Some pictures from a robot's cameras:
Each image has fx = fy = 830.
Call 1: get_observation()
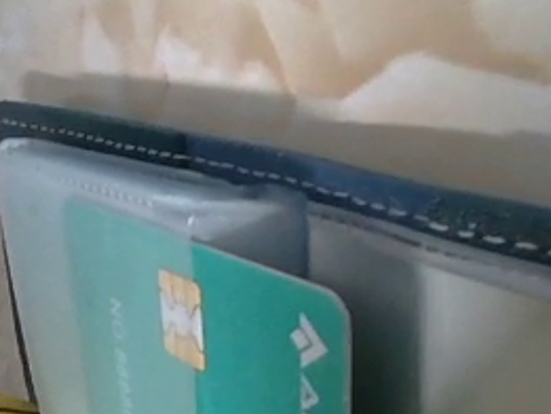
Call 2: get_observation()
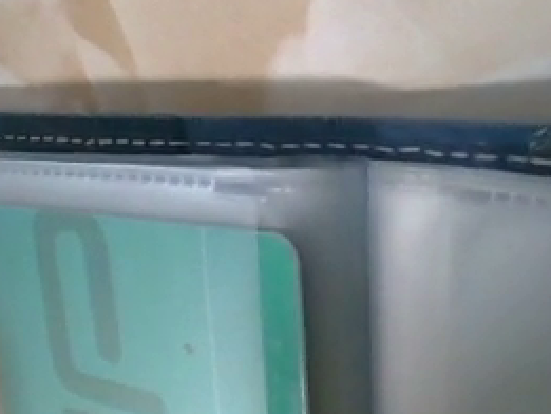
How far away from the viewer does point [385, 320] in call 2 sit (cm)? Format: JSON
{"estimate_cm": 8.8}
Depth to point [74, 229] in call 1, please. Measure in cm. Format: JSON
{"estimate_cm": 11.4}
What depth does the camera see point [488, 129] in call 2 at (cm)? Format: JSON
{"estimate_cm": 7.9}
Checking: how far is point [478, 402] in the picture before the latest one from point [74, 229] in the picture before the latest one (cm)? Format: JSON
{"estimate_cm": 5.9}
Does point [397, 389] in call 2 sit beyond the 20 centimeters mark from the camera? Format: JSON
{"estimate": false}
